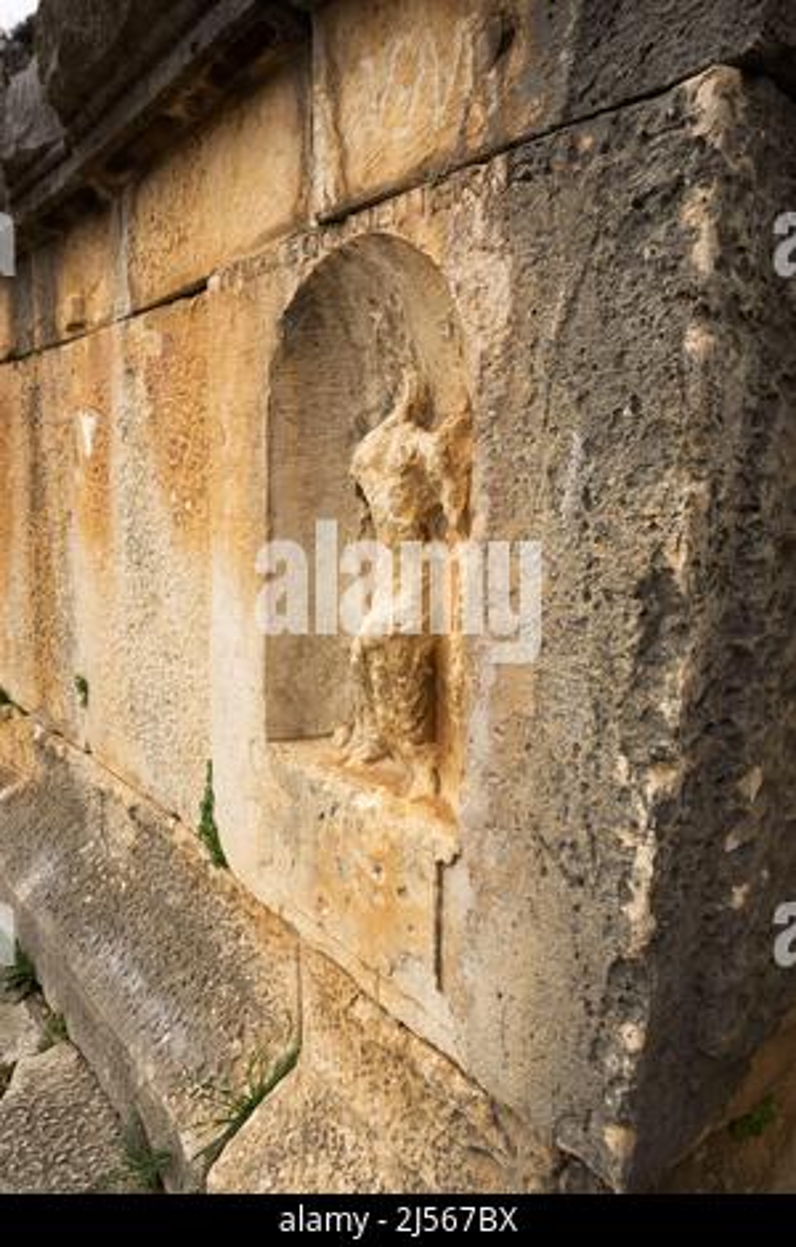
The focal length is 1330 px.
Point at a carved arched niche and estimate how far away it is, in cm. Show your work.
Location: (319, 447)
Opposite edges: (356, 770), (367, 240)
Size in the image = sqrt((367 - 356)^2 + (770 - 240)^2) = 530 px
Physical size: about 91.1 cm
Depth = focal length * physical size / size in the image = 1330 * 91.1 / 530 = 228.6 cm
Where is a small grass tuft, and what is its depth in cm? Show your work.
Location: (245, 1099)
Opposite edges: (197, 1158), (295, 1046)
Size in the image = sqrt((295 - 197)^2 + (1158 - 1046)^2) = 149 px
Physical size: about 25.5 cm
Depth = focal length * physical size / size in the image = 1330 * 25.5 / 149 = 227.6 cm
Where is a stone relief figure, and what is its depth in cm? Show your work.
Location: (399, 516)
Opposite edges: (409, 797), (420, 378)
Size in the image = sqrt((420 - 409)^2 + (797 - 378)^2) = 419 px
Physical size: about 65.5 cm
Depth = focal length * physical size / size in the image = 1330 * 65.5 / 419 = 207.9 cm
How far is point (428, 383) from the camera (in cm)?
208.2
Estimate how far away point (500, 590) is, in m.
1.827
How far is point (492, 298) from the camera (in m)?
1.814
